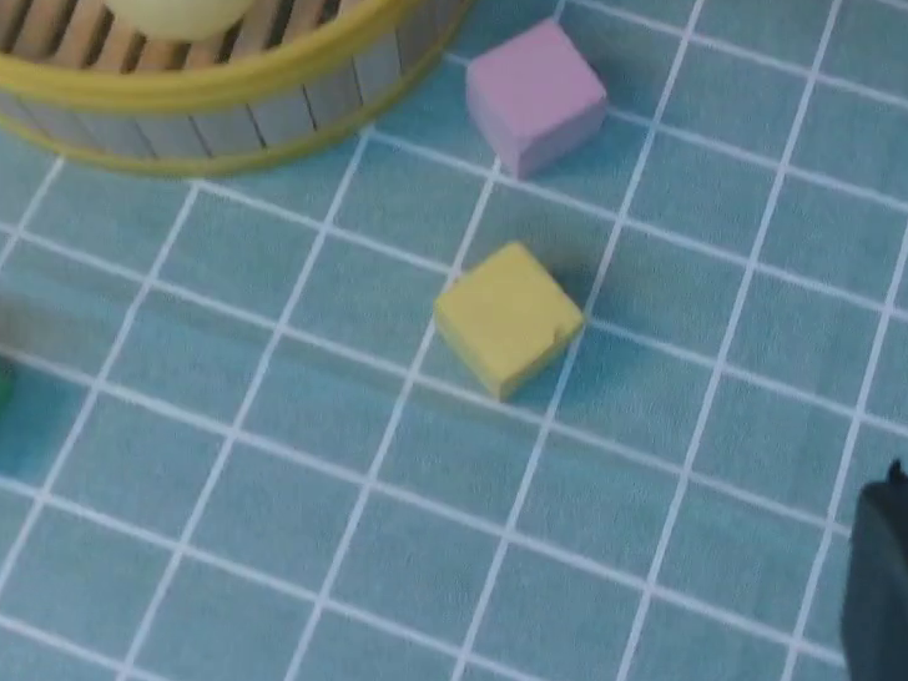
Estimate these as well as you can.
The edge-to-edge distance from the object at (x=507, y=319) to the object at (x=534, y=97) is 0.037 m.
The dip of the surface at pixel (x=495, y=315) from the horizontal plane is 1°.
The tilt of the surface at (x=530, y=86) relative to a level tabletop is 0°.
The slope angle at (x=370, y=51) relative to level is 90°.
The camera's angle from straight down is 15°.
